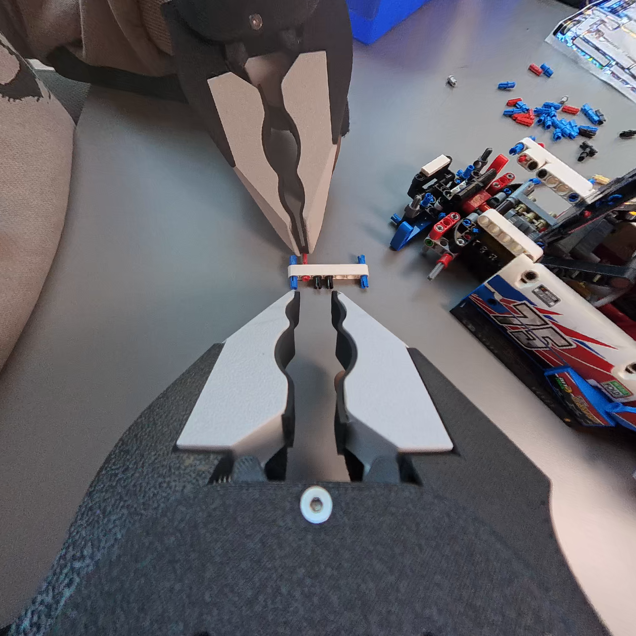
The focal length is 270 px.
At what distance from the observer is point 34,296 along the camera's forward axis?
0.530ft

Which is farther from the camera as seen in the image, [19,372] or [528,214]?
[528,214]

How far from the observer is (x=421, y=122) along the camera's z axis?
25.4cm

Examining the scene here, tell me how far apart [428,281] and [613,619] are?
0.638 feet

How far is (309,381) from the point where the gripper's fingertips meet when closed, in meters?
0.053

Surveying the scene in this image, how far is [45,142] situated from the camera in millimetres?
188

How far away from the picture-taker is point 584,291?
0.146m

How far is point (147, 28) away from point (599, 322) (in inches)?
13.94

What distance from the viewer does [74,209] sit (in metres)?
0.191

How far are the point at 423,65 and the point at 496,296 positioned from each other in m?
0.289

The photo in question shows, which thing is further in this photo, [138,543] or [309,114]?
[309,114]

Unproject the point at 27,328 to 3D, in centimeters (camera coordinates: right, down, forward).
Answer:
(-17.3, 0.6, 15.9)

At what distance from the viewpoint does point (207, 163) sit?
0.709 feet

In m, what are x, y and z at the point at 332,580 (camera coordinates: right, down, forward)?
(0.002, 0.040, 0.041)

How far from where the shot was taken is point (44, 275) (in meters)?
0.169

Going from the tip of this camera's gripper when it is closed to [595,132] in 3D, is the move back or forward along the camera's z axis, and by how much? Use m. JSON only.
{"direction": "forward", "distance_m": 0.106}

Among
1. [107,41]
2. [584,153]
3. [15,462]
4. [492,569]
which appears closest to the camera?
[492,569]

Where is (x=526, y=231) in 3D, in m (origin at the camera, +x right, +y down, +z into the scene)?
(0.135, -0.056, 0.173)

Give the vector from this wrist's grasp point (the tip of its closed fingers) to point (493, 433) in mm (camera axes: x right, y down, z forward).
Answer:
(44, 43, -86)

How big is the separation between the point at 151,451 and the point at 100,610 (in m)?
0.027

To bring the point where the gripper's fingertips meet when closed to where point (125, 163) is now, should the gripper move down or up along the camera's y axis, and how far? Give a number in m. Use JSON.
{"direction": "up", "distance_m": 0.107}

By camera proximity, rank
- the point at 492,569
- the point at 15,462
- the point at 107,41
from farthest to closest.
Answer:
the point at 107,41
the point at 15,462
the point at 492,569

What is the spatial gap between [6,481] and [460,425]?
0.680 feet

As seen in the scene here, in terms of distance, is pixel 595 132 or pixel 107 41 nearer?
pixel 107 41

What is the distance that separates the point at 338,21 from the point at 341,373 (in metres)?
0.182

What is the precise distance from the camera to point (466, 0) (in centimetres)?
34.7

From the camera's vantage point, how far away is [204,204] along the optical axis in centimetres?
20.2
